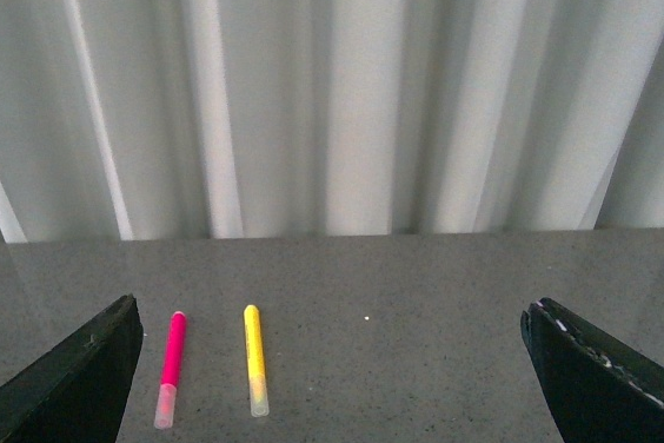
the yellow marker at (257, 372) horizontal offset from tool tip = 1.5in left
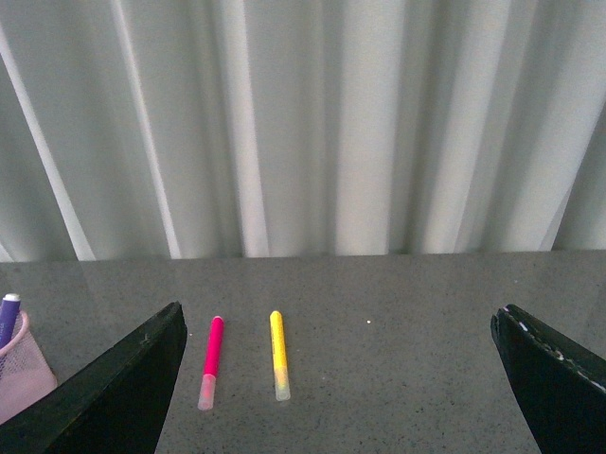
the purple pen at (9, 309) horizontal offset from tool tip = 11.6in left
